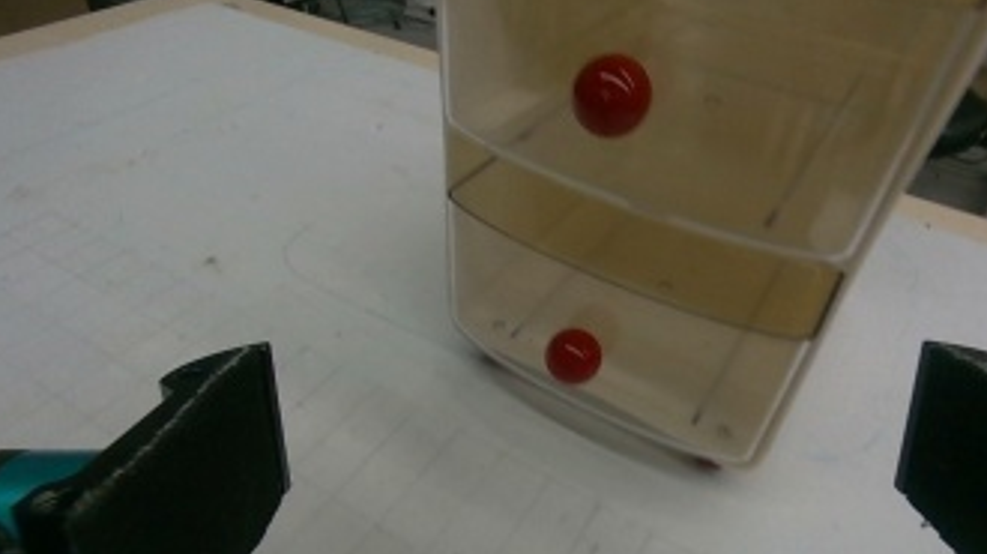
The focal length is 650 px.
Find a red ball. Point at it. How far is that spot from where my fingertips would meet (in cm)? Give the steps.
Where the fingertips would meet: pixel (571, 378), depth ≈ 11.2 cm
Red ball: pixel (611, 85), depth ≈ 14.9 cm
Forward = object depth - fingertip depth = 14.9 - 11.2 = 3.7 cm
Right of the fingertips ≈ 1.2 cm
Down from the fingertips ≈ -6.5 cm
Straight-line distance = √(forward² + right² + down²) = √(3.7² + 1.2² + (-6.5)²) = 7.6 cm
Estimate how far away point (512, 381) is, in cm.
26.0
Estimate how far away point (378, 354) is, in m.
0.27
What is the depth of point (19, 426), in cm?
23.2
